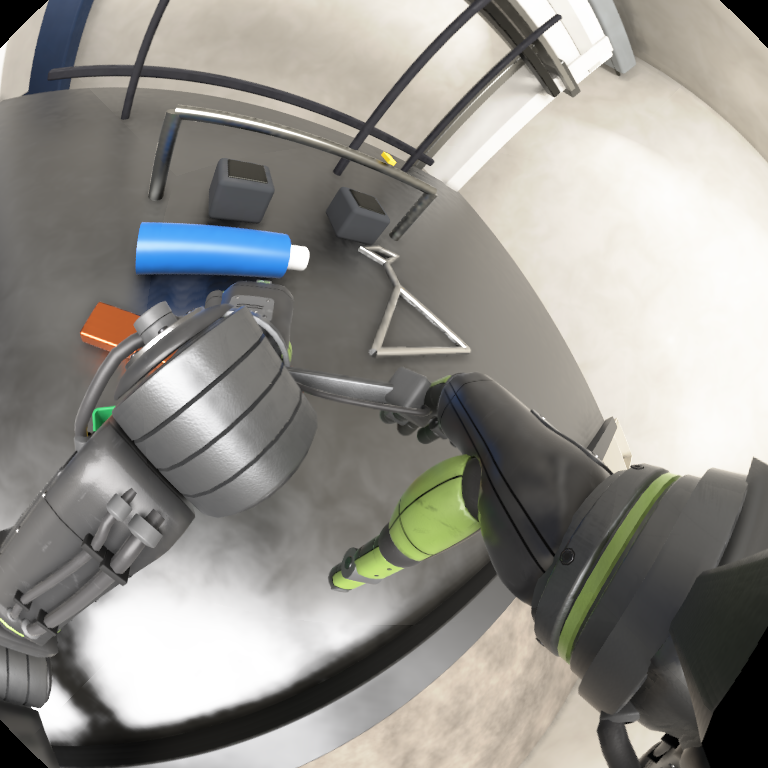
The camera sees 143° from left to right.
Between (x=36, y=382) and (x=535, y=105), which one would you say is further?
(x=535, y=105)

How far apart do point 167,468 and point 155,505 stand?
0.016m

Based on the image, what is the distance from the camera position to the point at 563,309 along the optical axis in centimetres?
273.1

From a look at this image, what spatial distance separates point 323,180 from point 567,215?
9.945 ft

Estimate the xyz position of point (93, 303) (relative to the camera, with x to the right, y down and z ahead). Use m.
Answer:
(-0.348, -0.096, 0.242)

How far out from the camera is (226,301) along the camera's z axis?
0.679ft

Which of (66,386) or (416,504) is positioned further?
(66,386)

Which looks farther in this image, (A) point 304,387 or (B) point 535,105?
(B) point 535,105

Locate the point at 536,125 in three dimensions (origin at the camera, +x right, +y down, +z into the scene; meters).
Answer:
(1.829, -3.100, 2.432)

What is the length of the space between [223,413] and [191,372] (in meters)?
0.015

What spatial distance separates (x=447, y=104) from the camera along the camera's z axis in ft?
8.957

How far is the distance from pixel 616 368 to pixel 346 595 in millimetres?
3121

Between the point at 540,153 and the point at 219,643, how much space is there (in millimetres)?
4207

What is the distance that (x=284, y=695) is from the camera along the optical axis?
17.9 centimetres

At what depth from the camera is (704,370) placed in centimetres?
166.9

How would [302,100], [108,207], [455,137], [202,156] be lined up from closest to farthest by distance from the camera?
[108,207] < [202,156] < [302,100] < [455,137]

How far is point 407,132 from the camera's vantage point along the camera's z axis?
3056 mm

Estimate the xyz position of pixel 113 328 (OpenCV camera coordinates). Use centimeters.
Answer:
(-29.2, -6.0, 23.7)

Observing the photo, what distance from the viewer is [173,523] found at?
84 mm

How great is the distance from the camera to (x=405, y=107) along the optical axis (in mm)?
2677

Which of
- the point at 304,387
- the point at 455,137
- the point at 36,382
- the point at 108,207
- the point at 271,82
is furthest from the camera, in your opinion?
the point at 271,82

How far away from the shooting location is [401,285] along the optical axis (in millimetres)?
624

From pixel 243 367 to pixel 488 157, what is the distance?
1934 millimetres
